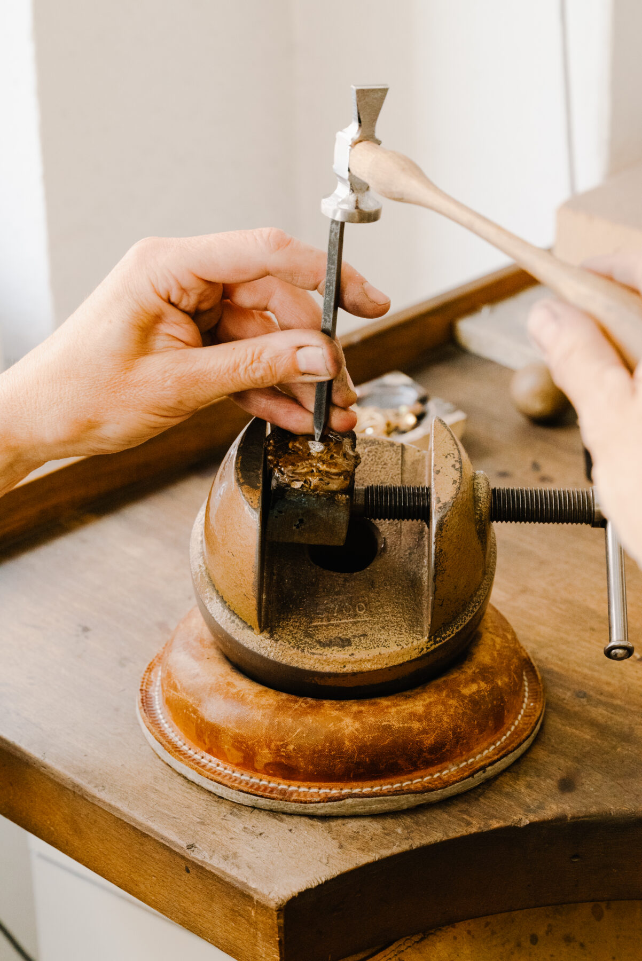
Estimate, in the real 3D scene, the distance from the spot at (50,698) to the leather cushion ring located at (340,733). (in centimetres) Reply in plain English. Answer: Estimated: 15.3 centimetres.
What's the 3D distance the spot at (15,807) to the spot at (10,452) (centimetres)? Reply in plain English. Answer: Around 17.0 centimetres.
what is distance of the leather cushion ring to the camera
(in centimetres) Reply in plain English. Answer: 62.5 centimetres.
